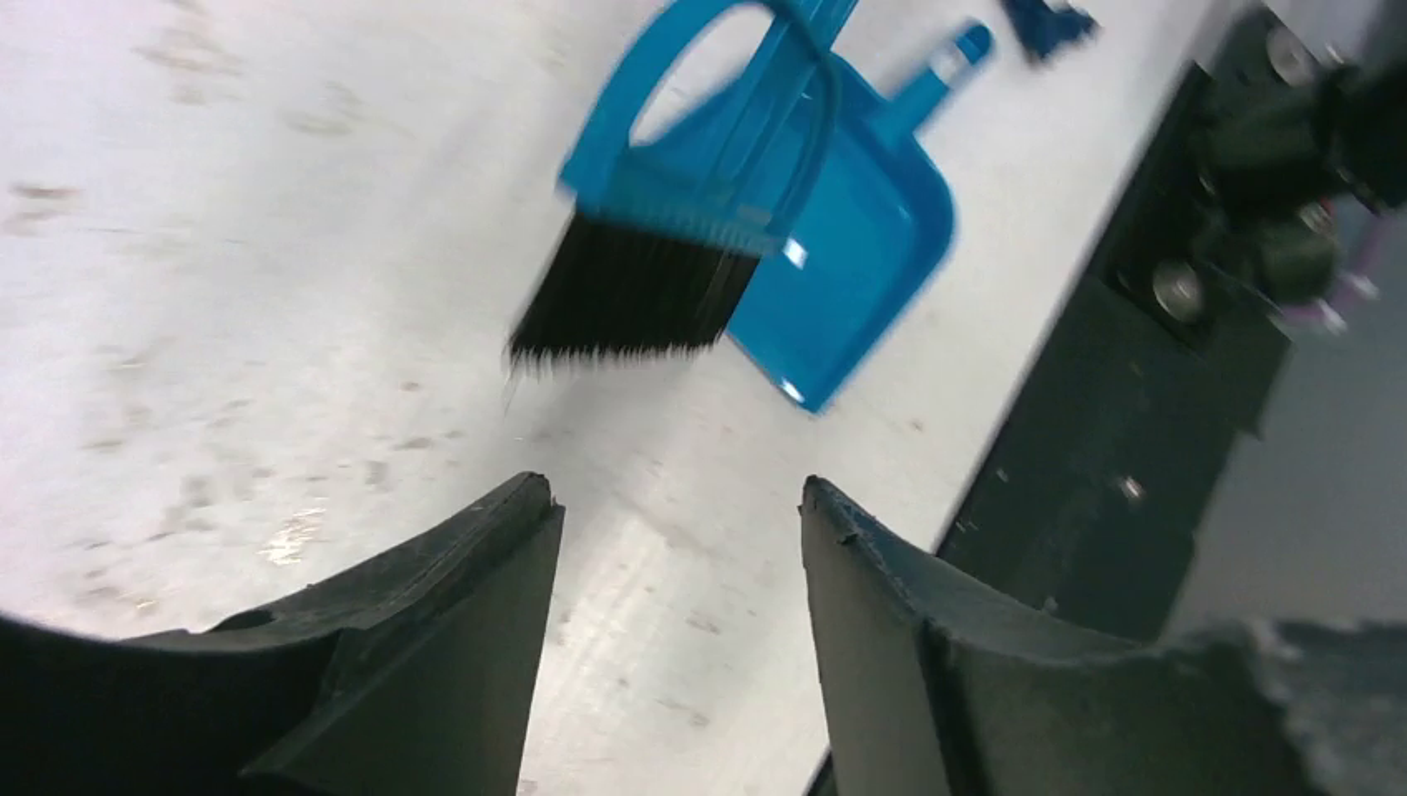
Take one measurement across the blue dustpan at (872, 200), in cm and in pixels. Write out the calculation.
Real size ≈ 16.5 cm
Edge pixels: (793, 400), (929, 60)
Size in the image = √((929 − 793)² + (400 − 60)²) = 366 px
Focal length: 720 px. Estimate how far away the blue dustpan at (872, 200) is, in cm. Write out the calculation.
Distance from the camera = focal length × real size / size in the image = 720 × 16.5 / 366 = 32.5 cm
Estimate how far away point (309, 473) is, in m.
0.25
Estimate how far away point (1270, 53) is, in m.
0.40
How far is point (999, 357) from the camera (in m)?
0.34
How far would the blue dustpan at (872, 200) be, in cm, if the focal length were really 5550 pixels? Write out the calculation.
Distance from the camera = focal length × real size / size in the image = 5550 × 16.5 / 366 = 250.2 cm
